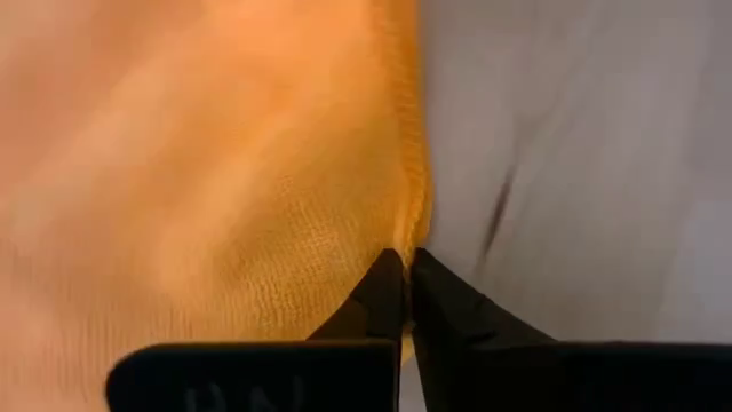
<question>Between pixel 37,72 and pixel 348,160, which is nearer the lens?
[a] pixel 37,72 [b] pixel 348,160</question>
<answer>b</answer>
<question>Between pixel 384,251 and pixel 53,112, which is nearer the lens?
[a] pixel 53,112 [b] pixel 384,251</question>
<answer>b</answer>
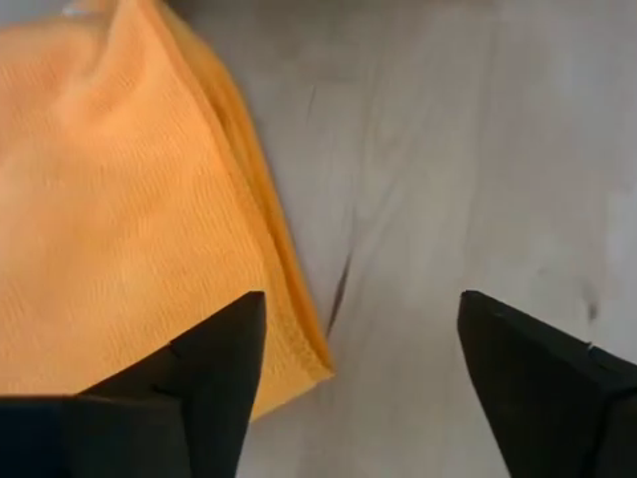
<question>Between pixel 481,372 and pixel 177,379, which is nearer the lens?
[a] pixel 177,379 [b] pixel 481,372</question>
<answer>a</answer>
